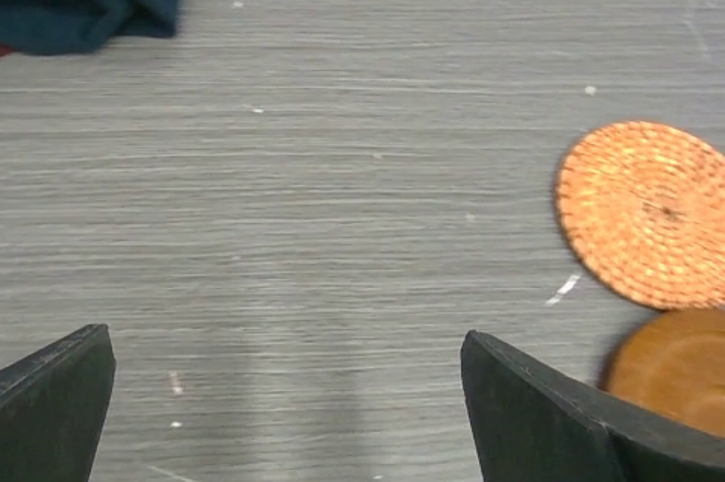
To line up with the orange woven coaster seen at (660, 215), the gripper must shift right.
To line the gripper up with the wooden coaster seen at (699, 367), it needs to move 18 centimetres to the right.
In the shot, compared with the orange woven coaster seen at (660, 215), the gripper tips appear lower.
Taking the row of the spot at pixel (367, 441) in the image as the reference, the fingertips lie above it.
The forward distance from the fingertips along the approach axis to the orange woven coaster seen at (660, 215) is 13 centimetres.
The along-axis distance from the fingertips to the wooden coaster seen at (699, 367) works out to 5 centimetres.
